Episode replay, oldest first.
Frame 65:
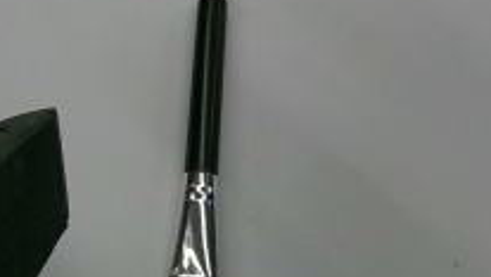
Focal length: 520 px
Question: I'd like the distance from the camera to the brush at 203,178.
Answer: 183 mm

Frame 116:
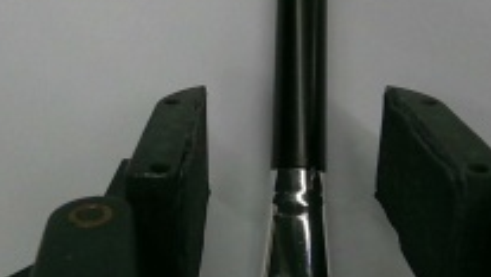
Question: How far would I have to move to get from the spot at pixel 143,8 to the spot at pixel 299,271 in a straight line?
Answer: 72 mm

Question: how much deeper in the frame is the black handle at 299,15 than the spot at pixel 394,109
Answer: 28 mm

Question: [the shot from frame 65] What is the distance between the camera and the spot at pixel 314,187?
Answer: 189 mm

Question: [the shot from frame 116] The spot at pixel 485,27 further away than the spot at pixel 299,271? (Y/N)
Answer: Y

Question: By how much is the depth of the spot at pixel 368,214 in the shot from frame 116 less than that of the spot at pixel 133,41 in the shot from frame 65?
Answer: 84 mm

